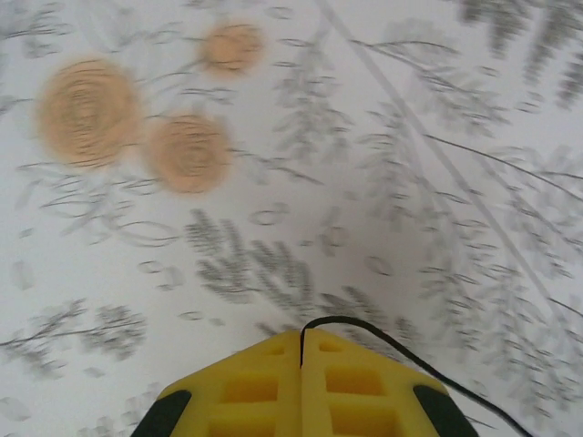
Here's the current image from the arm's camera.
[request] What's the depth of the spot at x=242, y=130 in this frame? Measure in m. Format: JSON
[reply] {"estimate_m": 0.119}
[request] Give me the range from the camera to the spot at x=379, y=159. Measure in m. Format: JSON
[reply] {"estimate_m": 0.114}
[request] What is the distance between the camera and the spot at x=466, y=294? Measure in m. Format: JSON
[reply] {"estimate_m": 0.109}
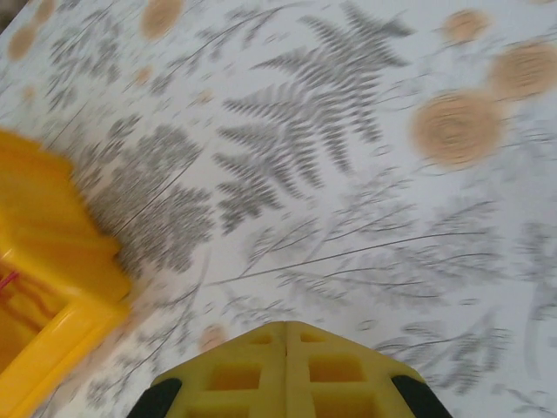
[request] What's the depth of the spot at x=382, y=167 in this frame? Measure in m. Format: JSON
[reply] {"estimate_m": 0.178}
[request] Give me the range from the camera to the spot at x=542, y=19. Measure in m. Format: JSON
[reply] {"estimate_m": 0.163}
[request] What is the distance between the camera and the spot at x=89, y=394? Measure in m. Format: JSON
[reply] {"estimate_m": 0.221}
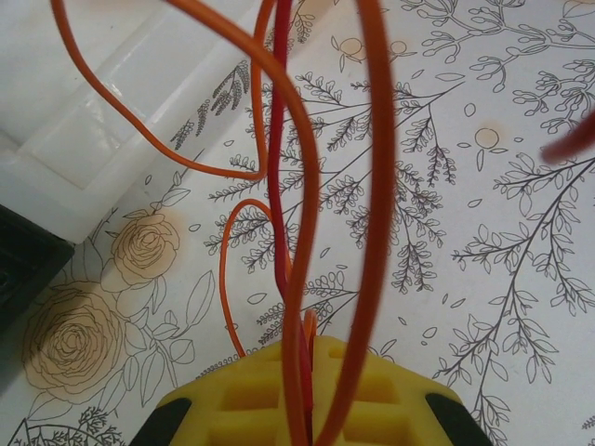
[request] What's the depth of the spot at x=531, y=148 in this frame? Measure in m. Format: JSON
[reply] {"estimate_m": 0.137}
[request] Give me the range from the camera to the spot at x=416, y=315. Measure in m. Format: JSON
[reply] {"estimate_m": 0.123}
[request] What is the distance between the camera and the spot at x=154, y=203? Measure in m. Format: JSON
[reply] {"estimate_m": 0.144}
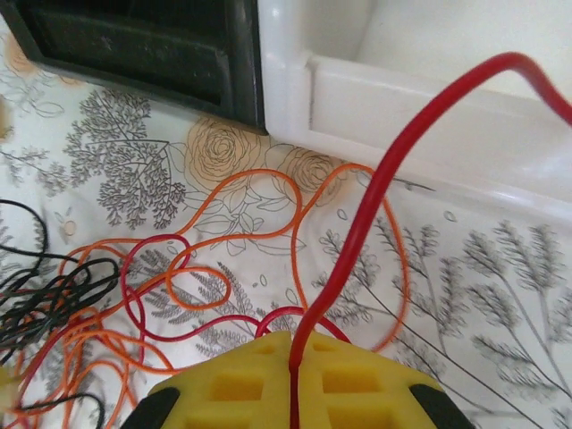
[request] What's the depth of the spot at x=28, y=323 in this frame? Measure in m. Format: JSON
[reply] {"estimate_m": 0.146}
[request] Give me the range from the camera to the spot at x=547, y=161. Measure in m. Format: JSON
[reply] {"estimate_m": 0.079}
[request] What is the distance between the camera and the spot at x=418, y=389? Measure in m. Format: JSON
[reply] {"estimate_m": 0.061}
